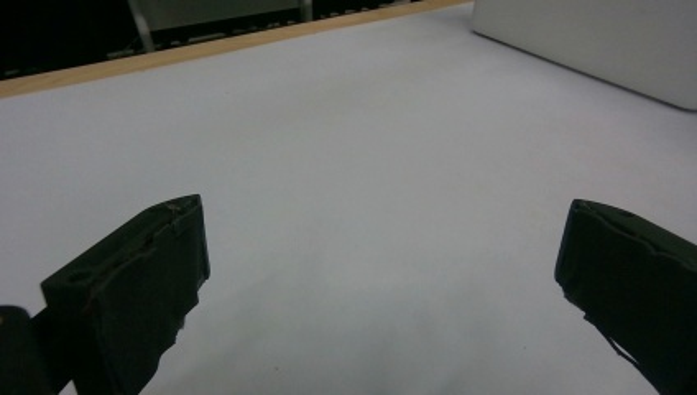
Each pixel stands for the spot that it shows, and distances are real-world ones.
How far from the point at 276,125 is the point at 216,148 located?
0.051 metres

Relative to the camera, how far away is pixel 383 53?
1.298ft

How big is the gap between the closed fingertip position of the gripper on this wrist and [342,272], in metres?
0.077

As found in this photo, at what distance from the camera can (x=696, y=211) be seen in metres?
0.225

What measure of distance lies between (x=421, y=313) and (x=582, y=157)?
7.56 inches

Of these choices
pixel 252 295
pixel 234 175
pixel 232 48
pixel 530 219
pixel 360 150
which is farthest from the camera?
pixel 232 48

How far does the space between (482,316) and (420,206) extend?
0.247 feet

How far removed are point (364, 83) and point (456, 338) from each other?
0.252 m

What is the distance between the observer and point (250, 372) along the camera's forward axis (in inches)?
5.66

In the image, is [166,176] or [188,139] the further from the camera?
[188,139]

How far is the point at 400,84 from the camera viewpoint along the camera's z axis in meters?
0.340

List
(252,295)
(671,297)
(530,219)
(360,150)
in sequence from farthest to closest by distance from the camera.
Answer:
(360,150), (530,219), (252,295), (671,297)

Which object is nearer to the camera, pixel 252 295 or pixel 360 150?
pixel 252 295

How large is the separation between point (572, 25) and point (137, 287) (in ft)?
1.443

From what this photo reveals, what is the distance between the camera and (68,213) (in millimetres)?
204

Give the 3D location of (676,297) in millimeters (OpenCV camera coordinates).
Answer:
(59, 18, 63)

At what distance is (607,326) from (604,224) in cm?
2.2

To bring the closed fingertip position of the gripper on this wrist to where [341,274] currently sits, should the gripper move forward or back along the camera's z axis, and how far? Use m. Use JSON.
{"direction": "forward", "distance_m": 0.068}

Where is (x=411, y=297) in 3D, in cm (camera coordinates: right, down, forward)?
(3.1, 4.8, 17.3)

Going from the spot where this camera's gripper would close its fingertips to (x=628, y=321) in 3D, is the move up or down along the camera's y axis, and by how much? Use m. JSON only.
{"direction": "down", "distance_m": 0.019}

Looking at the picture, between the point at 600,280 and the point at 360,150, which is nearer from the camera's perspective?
the point at 600,280

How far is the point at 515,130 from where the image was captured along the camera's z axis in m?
0.287

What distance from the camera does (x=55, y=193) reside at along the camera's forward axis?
215 millimetres

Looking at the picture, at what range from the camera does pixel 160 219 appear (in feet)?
0.247

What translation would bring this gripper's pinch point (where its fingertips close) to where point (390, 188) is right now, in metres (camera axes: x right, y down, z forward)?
(0.017, -0.012, 0.118)

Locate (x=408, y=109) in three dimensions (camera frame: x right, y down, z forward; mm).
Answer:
(53, -75, 306)

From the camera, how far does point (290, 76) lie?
1.134 ft
